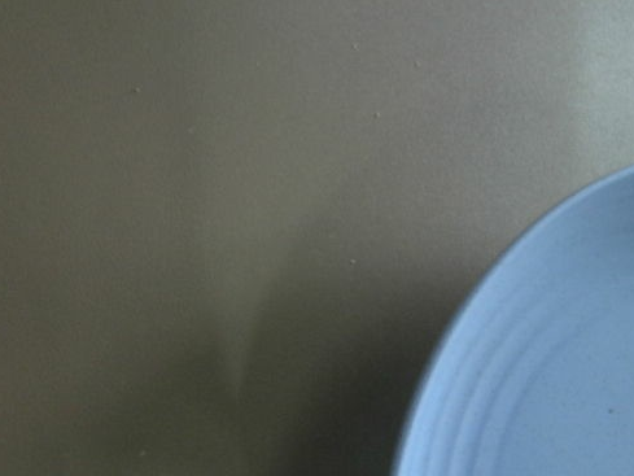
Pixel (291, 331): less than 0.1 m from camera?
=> no
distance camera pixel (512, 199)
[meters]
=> 0.210 m
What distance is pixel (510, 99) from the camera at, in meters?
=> 0.212 m
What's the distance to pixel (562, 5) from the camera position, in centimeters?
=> 22.2 cm
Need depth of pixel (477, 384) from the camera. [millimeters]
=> 166 mm
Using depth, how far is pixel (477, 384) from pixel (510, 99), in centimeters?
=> 10.3 cm
